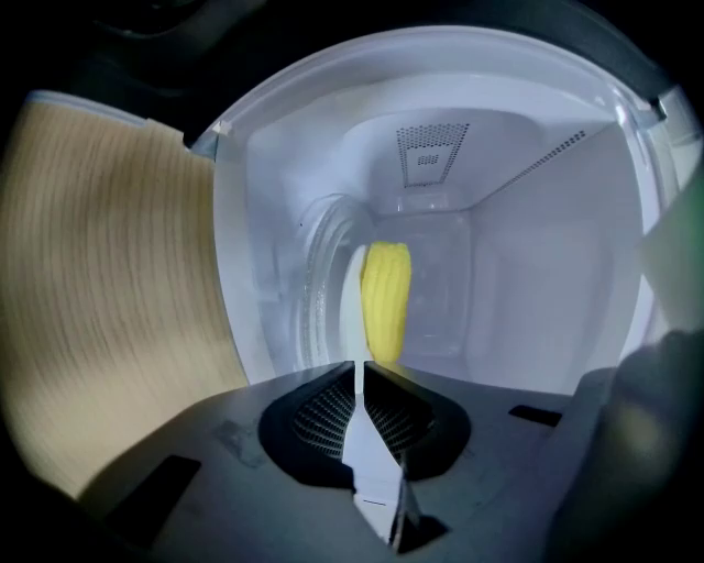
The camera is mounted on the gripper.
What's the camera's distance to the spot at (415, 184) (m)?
Approx. 0.18m
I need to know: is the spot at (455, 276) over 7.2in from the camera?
Yes
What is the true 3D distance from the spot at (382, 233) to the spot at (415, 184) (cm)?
Approx. 10cm
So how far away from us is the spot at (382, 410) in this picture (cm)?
Approx. 8cm
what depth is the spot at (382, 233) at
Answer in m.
Approx. 0.27m
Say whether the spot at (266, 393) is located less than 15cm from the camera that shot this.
Yes
